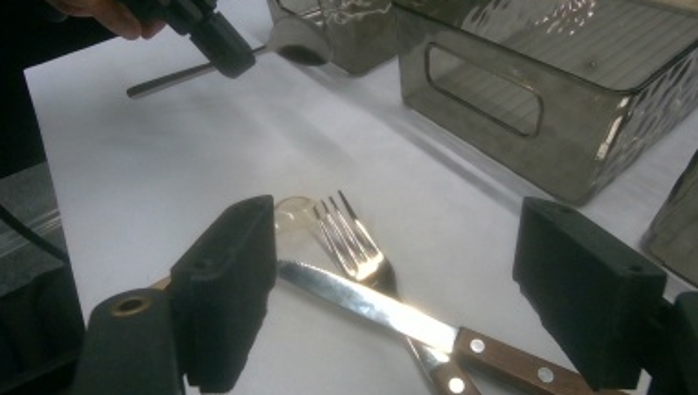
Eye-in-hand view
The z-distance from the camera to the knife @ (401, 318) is 18.4cm.
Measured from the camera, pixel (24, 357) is 25.0cm away.
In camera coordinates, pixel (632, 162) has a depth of 22.6cm.
